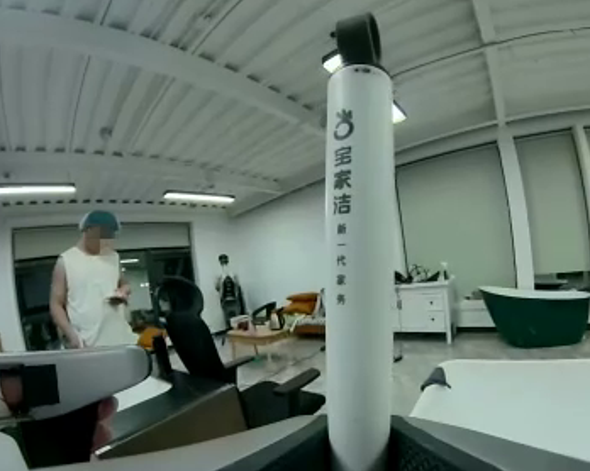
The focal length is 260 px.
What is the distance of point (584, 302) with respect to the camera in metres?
1.371

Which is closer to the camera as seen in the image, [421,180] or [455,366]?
[455,366]

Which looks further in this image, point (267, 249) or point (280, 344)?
point (267, 249)

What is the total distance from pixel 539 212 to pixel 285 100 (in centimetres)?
308.1

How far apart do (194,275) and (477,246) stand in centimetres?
508.2

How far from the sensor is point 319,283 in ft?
14.298

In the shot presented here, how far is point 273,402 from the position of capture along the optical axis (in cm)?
110.2

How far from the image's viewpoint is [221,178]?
13.038ft

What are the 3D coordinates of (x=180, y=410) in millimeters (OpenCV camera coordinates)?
(-348, 466, 610)

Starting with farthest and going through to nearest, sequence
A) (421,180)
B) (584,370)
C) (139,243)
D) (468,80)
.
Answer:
(139,243)
(421,180)
(468,80)
(584,370)

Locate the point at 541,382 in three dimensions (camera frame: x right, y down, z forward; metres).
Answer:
(0.932, 0.542, 0.577)

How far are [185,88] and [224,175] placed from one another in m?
1.883

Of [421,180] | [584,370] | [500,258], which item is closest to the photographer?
[584,370]

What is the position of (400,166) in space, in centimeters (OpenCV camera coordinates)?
(148.1, -104.3, 348.5)

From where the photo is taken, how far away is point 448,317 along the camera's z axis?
2393 millimetres

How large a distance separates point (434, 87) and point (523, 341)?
2.787 meters

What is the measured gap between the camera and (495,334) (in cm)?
222.7

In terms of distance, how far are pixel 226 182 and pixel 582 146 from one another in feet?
15.668

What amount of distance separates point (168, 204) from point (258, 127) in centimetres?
294.3

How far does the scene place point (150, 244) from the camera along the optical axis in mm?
4880

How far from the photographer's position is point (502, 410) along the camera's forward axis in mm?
595

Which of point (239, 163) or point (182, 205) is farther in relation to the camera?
point (182, 205)

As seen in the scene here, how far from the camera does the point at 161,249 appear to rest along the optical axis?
500.6 centimetres
